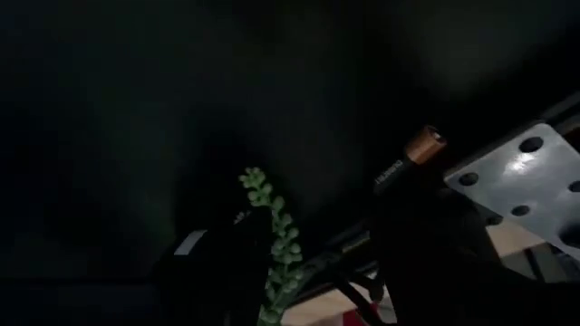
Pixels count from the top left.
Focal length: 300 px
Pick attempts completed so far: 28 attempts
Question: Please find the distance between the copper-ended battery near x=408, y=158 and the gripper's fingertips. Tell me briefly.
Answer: Roughly 3.0 inches.

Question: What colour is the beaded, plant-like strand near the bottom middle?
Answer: Green

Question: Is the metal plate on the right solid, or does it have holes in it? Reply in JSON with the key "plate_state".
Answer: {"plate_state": "has holes"}

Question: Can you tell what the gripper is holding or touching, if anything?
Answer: Too dark to tell for sure

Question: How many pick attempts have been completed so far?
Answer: So far, 28 pick attempts have been completed.

